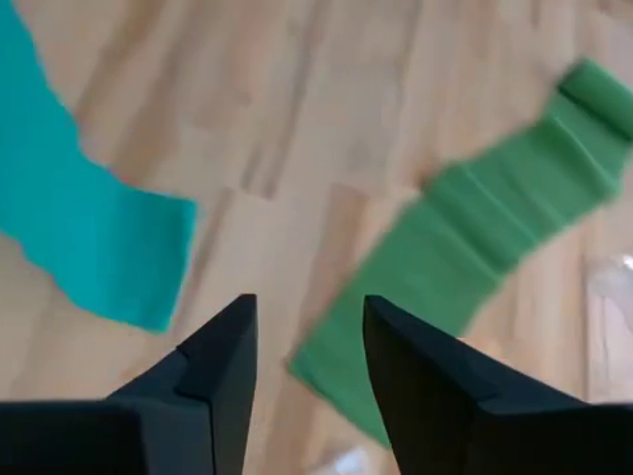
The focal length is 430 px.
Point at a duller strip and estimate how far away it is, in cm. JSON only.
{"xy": [491, 226], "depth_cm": 36.6}
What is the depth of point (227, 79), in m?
0.370
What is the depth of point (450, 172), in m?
0.376
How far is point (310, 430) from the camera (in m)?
0.302
